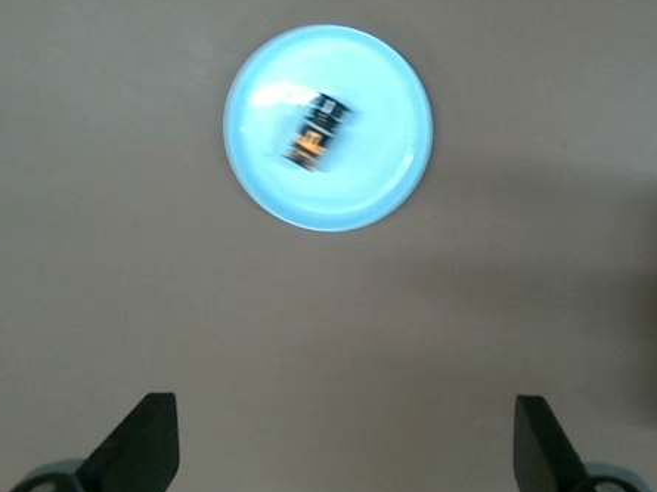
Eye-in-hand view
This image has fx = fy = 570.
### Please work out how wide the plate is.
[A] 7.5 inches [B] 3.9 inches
A

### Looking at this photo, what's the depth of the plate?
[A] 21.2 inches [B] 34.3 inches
A

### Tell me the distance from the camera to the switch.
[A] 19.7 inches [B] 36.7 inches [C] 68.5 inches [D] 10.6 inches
A

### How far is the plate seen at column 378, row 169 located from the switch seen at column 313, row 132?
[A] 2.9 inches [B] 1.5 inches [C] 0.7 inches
A

